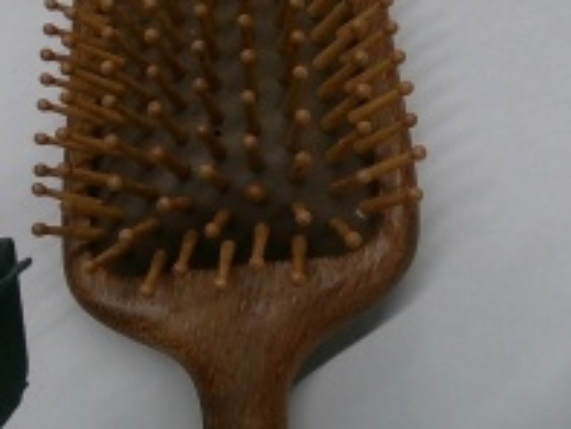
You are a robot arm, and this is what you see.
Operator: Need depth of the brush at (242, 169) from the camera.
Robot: about 5.3 in
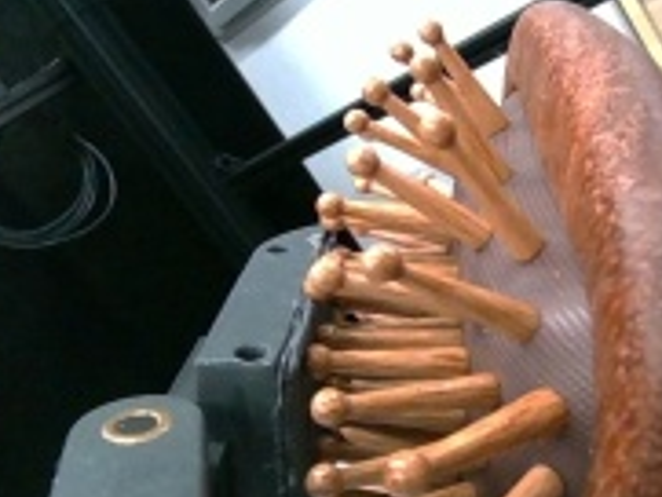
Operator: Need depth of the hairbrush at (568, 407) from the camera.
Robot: about 3.1 in
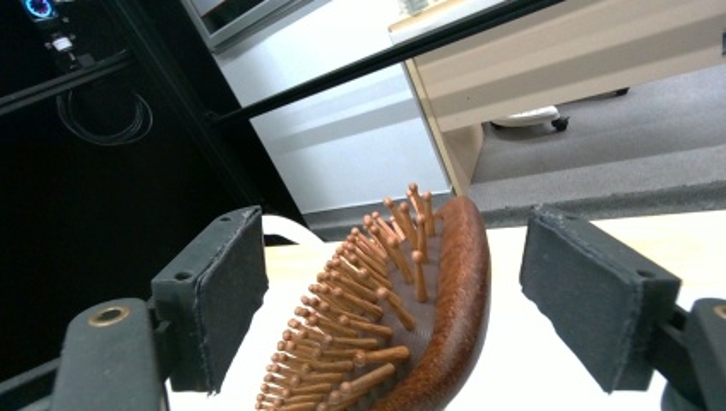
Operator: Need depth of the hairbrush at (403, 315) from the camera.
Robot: about 4.0 in
